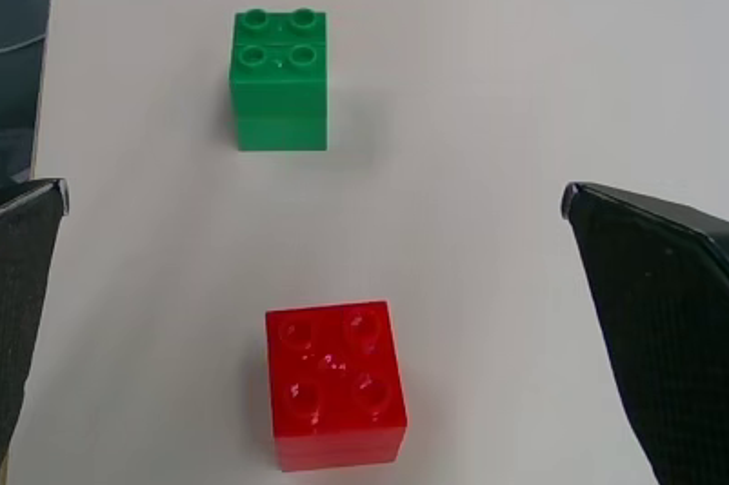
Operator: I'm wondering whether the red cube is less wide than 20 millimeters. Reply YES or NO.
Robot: NO
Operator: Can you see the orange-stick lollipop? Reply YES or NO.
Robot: NO
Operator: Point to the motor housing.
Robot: I don't see any motor housing in this image.
